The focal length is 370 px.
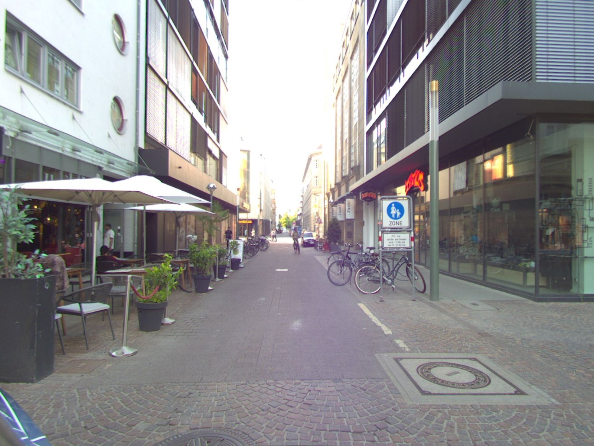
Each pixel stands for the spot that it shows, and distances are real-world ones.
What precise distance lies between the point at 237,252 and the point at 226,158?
20911 millimetres

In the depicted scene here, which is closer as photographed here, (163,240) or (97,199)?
(97,199)

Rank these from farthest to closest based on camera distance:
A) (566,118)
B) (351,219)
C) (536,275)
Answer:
(351,219) → (536,275) → (566,118)

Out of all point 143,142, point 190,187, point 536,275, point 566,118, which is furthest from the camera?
point 190,187

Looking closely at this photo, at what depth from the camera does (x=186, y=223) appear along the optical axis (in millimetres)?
22160

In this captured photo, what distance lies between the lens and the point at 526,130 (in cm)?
905

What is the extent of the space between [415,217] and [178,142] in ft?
51.0

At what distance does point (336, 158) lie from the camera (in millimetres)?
40811

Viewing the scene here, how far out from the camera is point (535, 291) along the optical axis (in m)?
7.72

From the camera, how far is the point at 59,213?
11.4 metres

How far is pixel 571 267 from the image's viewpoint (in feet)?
26.0

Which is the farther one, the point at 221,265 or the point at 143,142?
the point at 143,142

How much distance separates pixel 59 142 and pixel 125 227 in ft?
16.8

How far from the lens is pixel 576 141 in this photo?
8.32 m

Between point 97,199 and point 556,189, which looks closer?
point 97,199

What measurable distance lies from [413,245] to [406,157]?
18.4ft

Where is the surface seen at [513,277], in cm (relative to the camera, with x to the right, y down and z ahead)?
(523, 127, 886)

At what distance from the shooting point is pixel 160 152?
14.8m

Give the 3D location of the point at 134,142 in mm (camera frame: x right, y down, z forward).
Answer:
(-6399, -3068, 14689)

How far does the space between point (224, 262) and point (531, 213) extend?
1982 centimetres

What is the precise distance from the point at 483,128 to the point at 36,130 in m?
10.8

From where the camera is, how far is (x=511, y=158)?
10.9m

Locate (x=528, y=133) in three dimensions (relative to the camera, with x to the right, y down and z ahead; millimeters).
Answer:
(5804, -2176, 9215)
